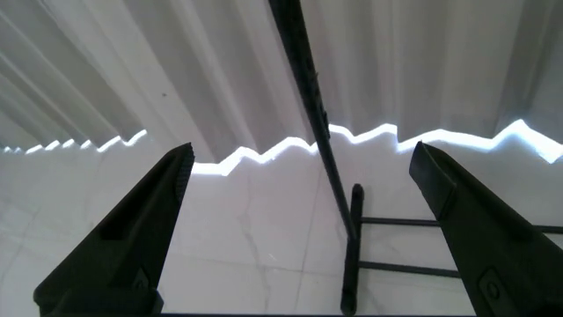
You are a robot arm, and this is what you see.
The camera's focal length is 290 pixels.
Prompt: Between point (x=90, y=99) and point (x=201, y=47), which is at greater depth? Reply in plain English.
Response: Point (x=90, y=99) is deeper.

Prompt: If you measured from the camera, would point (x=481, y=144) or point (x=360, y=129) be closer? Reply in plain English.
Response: Point (x=481, y=144) is nearer.

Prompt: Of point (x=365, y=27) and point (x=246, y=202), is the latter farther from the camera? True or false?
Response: True

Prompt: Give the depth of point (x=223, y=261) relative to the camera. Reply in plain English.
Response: Around 37.0 inches.

